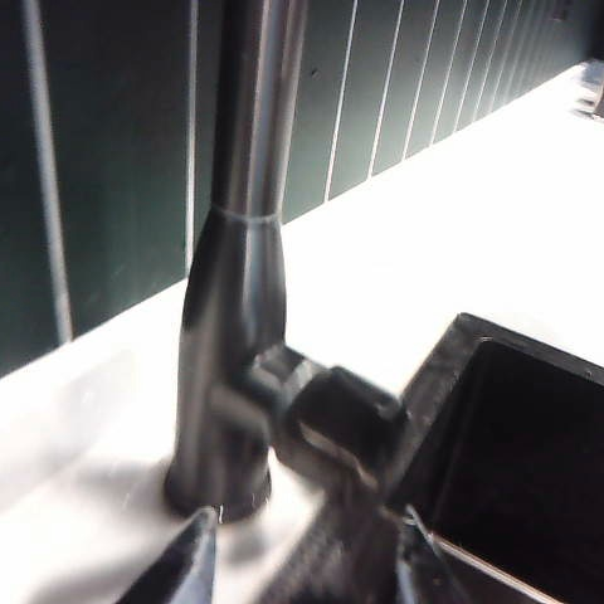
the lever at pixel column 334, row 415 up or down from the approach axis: down
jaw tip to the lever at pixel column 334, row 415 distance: 4.1 in
